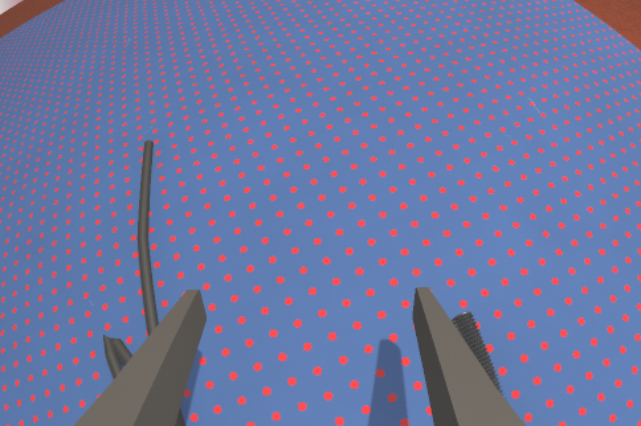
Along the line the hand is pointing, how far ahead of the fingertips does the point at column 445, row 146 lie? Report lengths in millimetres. about 83 mm
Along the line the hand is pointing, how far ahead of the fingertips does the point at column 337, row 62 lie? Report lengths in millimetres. about 147 mm
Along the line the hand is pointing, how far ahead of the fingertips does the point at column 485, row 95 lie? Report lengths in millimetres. about 114 mm
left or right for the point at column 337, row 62 right
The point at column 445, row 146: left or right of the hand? right
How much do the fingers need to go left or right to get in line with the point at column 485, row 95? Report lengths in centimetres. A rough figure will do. 9 cm to the right
